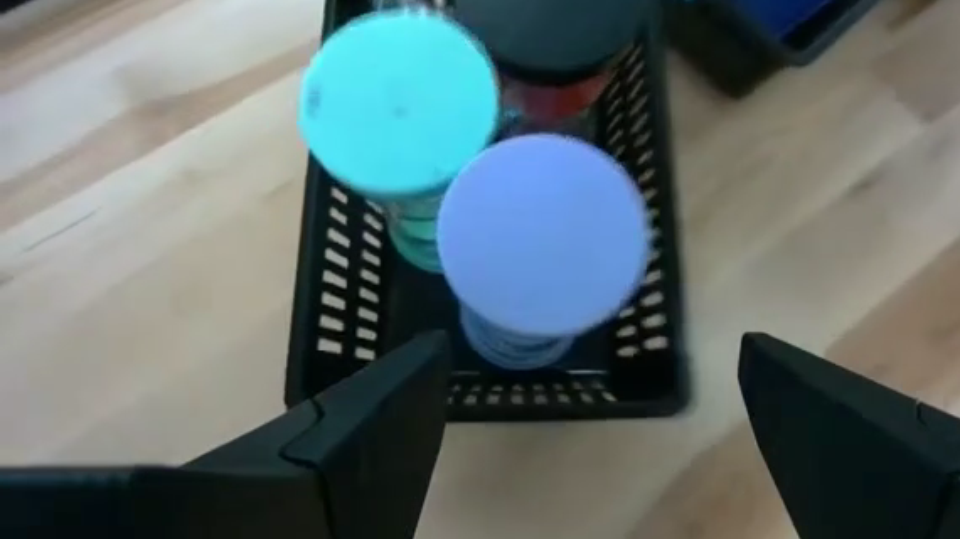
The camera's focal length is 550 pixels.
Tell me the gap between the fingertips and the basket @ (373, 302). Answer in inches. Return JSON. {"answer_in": 4.6}
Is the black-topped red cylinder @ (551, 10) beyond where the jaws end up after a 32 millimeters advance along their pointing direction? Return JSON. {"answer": true}
